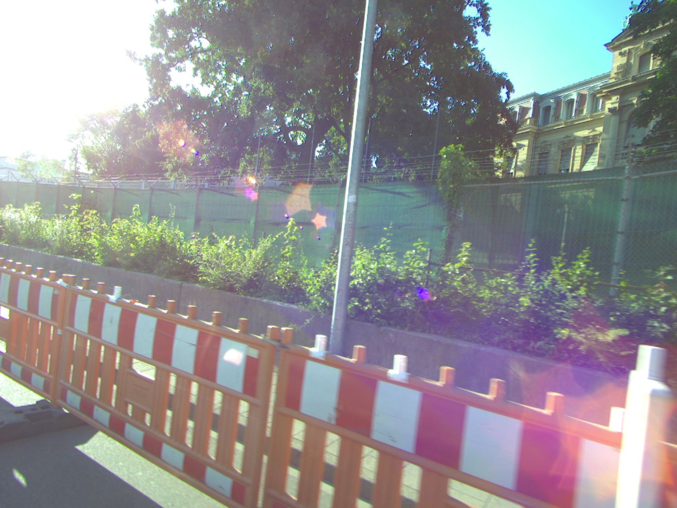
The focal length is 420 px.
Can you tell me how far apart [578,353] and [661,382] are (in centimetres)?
69

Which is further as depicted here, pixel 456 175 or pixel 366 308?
pixel 456 175

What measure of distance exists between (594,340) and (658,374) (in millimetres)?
567

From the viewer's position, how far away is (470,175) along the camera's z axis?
661 centimetres

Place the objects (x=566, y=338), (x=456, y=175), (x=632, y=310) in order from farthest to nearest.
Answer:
(x=456, y=175) > (x=632, y=310) > (x=566, y=338)

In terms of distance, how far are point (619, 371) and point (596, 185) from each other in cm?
284

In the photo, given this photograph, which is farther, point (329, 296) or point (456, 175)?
point (456, 175)

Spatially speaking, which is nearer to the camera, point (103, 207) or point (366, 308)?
point (366, 308)

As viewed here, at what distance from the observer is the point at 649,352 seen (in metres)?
3.74

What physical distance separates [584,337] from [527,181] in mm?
2779

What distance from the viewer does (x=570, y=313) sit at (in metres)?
4.26

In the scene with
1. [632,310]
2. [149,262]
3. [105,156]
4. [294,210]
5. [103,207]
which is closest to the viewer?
[632,310]

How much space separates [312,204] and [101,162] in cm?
6839

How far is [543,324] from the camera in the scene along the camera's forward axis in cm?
451

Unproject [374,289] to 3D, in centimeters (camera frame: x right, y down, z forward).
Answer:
(48, 46, 545)

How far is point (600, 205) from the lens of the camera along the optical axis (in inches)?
219

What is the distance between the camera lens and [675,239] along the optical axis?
5011mm

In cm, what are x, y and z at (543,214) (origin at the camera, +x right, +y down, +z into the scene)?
(298, -55, 598)

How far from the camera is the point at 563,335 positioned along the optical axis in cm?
398

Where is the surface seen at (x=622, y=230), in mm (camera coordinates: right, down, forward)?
(3723, -301, 5360)

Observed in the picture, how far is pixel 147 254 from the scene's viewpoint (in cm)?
805

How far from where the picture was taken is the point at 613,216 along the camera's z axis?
5.44 metres

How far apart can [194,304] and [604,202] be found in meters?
6.19
